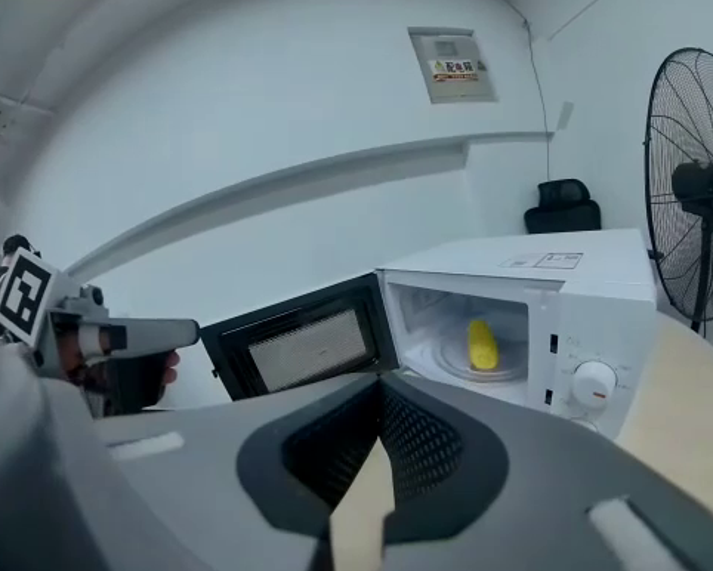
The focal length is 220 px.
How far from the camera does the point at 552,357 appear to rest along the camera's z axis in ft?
0.618

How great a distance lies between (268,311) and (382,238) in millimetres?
962

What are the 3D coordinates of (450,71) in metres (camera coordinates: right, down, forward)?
(0.514, -1.237, 0.890)

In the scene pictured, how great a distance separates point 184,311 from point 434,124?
1.929 metres

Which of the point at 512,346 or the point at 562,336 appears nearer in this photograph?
the point at 562,336

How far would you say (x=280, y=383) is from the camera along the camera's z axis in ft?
1.401

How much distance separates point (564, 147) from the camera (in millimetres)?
880

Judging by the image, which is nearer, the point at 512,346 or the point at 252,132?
the point at 512,346

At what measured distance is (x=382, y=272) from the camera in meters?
0.453

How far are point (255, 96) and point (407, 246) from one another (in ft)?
3.939

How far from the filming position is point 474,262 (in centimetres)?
30.4

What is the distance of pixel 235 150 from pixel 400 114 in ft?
2.886

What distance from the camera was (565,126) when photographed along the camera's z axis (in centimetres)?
81.5

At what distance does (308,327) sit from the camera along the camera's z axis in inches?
17.04

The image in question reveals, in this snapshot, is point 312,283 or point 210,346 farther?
point 312,283

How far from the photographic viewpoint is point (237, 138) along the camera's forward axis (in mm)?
980

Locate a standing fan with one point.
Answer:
(710, 184)

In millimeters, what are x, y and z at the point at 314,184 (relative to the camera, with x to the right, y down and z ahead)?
(-245, -563, 1178)
